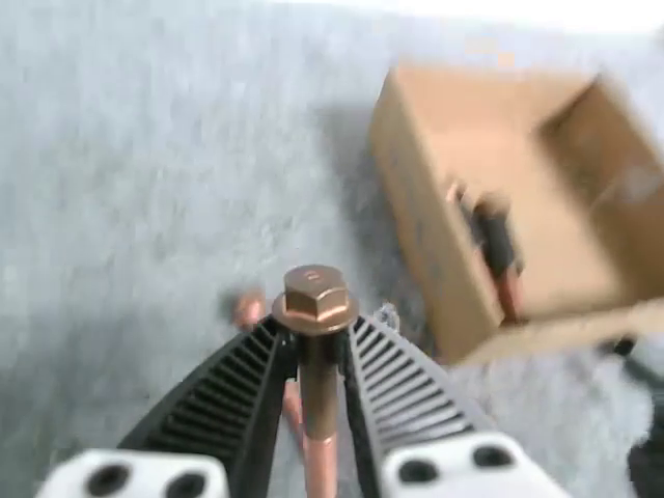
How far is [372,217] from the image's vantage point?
11.55 inches

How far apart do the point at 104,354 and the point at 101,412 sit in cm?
2.6

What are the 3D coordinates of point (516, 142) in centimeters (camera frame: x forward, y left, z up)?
(35.7, -14.0, 7.9)

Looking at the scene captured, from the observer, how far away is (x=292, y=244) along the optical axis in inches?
10.53

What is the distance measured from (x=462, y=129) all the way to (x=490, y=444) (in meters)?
0.30

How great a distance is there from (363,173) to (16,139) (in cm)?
20.8

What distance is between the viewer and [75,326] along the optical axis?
0.695 feet

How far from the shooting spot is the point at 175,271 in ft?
0.79

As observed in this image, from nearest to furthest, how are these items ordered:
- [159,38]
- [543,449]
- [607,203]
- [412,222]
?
[543,449]
[412,222]
[607,203]
[159,38]

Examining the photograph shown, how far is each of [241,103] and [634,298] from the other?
287 mm

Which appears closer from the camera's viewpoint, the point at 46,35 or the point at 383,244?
the point at 383,244

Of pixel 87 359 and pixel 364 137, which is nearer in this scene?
pixel 87 359

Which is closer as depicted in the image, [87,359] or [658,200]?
[87,359]

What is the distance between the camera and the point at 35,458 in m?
0.18

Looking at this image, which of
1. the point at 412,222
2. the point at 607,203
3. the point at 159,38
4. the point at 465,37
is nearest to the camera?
the point at 412,222

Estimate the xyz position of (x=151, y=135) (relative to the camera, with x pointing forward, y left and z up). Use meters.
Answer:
(0.294, 0.113, 0.070)

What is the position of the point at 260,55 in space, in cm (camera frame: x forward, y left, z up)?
(36.9, 5.6, 15.1)

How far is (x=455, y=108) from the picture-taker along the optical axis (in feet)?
1.08

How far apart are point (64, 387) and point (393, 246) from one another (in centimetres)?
18.2

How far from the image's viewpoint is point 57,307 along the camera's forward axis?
0.705ft

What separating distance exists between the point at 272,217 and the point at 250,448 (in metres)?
0.20

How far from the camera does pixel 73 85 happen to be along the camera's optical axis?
304 mm

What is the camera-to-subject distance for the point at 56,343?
8.08 inches
